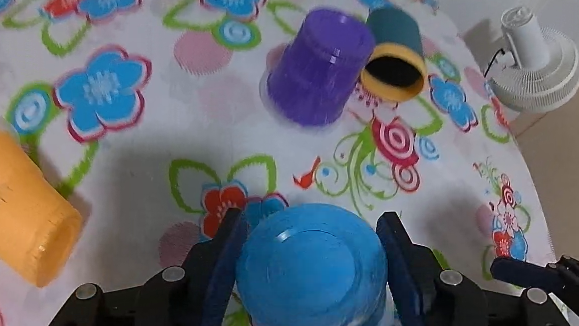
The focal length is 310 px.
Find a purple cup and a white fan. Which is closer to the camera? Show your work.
Purple cup: pixel (315, 76), depth ≈ 21.0 cm
White fan: pixel (543, 78), depth ≈ 60.7 cm
Depths: 21.0 < 60.7
Answer: purple cup
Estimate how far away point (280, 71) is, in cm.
23.0
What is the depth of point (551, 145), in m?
1.04
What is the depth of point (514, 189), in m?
0.32
